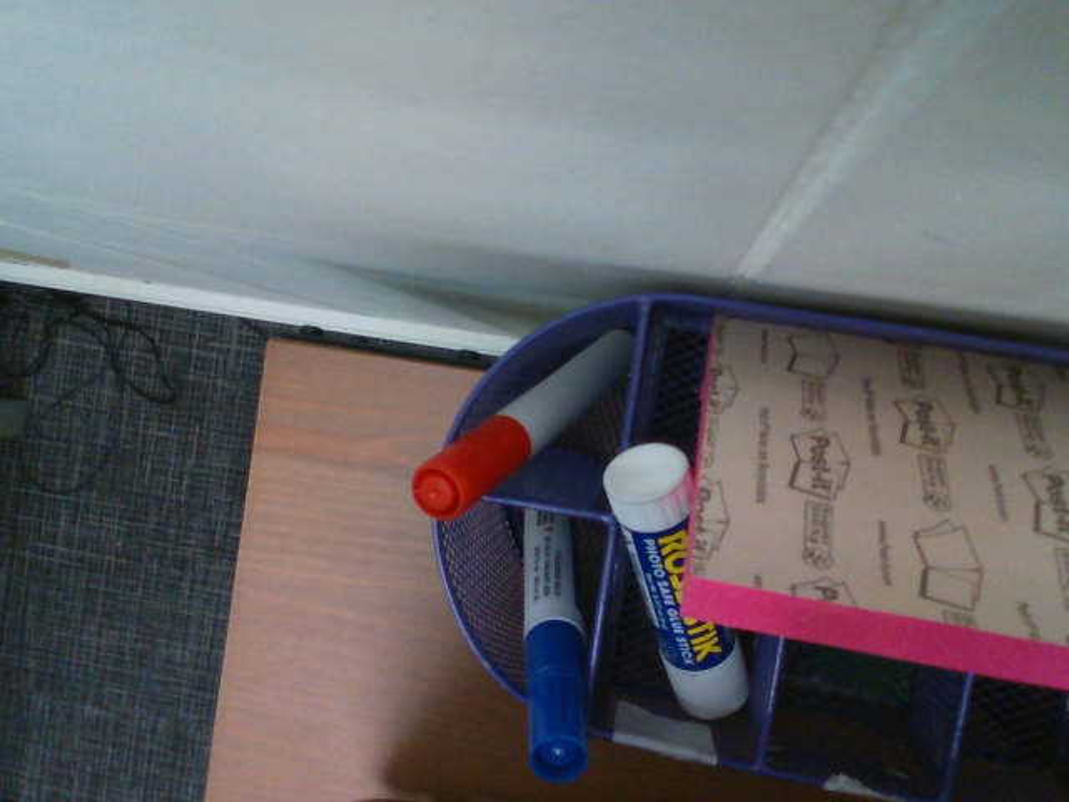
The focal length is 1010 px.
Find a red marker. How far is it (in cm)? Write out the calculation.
Pixel: (495, 450)
Edges: (511, 402), (544, 445)
Apparent span = sqrt((544 - 511)^2 + (445 - 402)^2) = 54 px
True span ≈ 1.4 cm
Distance from the camera = focal length * true span / apparent span = 1010 * 1.4 / 54 = 26.2 cm
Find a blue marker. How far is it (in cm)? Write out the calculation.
Pixel: (555, 642)
Edges: (525, 646), (583, 645)
Apparent span = sqrt((583 - 525)^2 + (646 - 645)^2) = 58 px
True span ≈ 1.5 cm
Distance from the camera = focal length * true span / apparent span = 1010 * 1.5 / 58 = 26.1 cm
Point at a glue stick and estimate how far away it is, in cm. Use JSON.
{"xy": [647, 480], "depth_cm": 23.0}
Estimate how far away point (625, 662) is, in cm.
28.5
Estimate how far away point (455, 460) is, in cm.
23.2
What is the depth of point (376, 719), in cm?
36.4
